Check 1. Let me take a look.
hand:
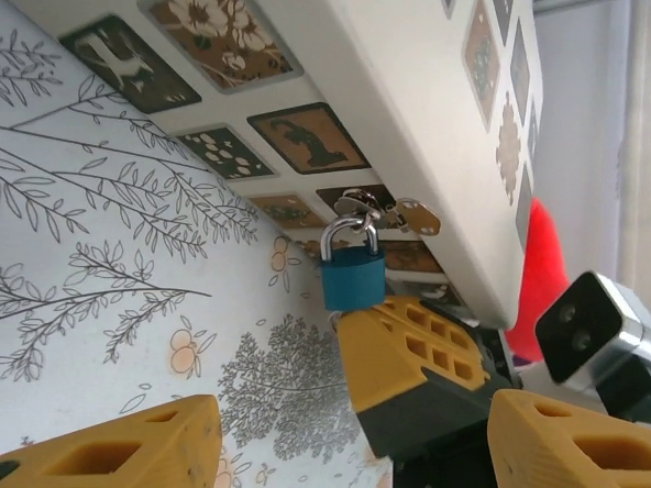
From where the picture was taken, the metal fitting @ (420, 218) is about 16 cm away.
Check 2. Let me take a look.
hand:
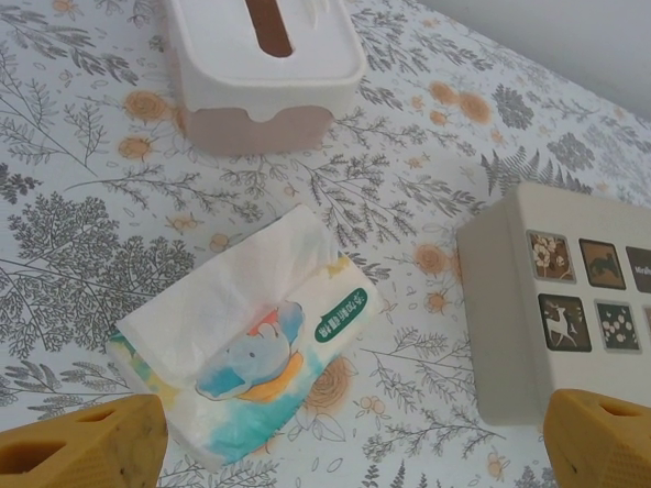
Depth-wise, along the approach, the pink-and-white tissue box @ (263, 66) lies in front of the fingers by 23 cm.
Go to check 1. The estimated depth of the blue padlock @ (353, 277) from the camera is 17 cm.
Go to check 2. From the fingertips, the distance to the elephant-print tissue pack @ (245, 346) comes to 15 cm.
